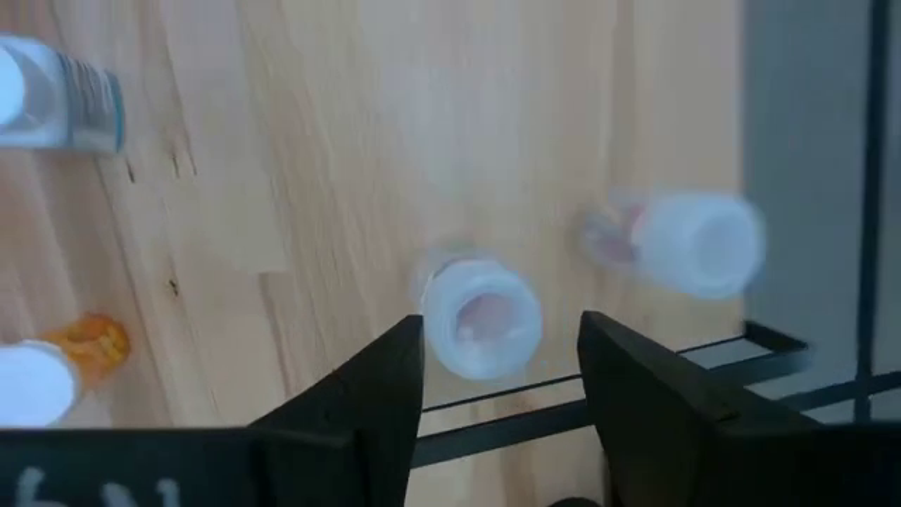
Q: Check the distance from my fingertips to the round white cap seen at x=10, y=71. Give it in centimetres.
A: 23.8cm.
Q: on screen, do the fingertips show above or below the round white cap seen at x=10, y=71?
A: Below.
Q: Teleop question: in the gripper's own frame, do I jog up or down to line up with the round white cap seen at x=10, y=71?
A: Up.
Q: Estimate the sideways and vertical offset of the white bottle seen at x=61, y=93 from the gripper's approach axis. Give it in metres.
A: Left 0.199m; up 0.053m.
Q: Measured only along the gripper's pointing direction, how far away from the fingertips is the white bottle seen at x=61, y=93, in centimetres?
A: 13.2cm.
